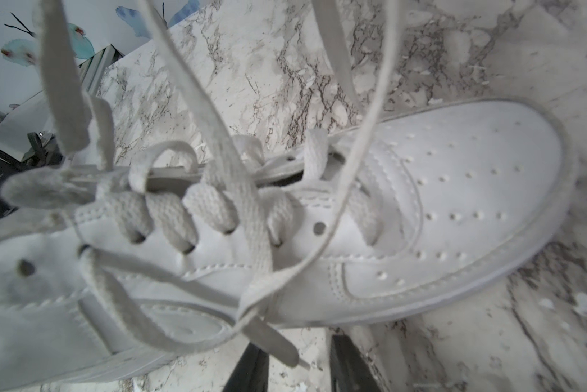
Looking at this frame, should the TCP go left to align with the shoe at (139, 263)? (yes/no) yes
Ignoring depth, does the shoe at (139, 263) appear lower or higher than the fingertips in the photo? higher
